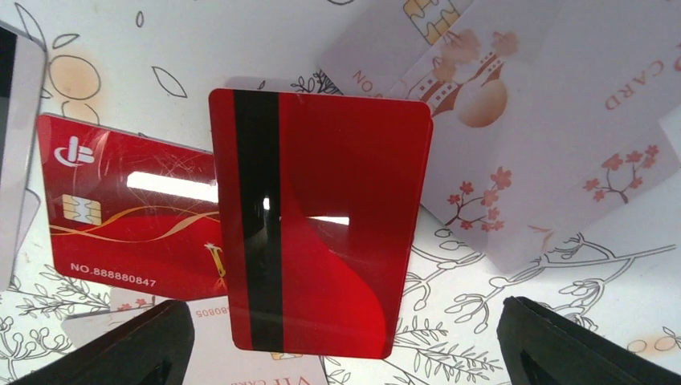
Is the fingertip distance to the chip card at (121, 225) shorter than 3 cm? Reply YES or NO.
NO

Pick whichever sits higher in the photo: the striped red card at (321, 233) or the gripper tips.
The striped red card at (321, 233) is higher in the photo.

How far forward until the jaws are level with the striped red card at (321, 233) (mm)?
Still 14 mm.

